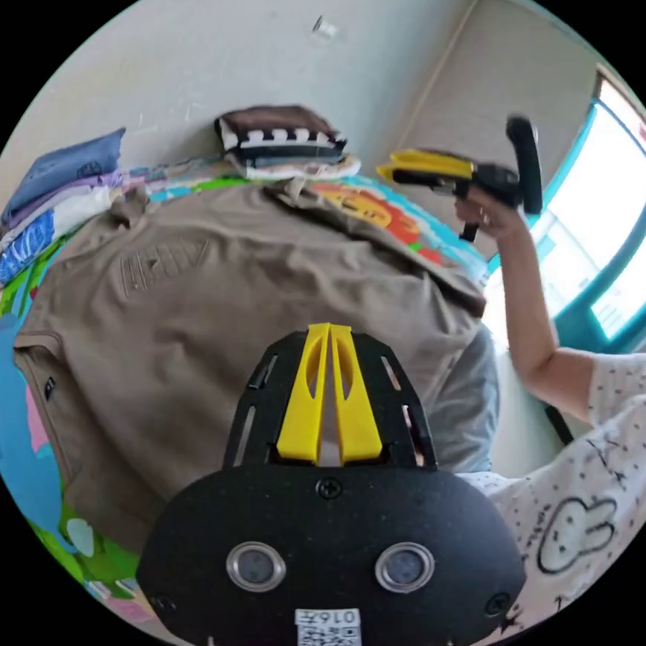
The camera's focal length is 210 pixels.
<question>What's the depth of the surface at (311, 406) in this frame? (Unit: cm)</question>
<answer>7.5</answer>
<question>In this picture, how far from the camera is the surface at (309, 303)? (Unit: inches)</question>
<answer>12.1</answer>
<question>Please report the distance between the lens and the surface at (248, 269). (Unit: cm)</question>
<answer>32.3</answer>
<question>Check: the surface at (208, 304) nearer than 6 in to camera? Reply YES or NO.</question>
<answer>NO</answer>
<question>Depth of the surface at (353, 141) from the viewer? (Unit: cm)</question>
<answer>112.8</answer>
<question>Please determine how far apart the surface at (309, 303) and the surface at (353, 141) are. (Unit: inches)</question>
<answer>59.0</answer>
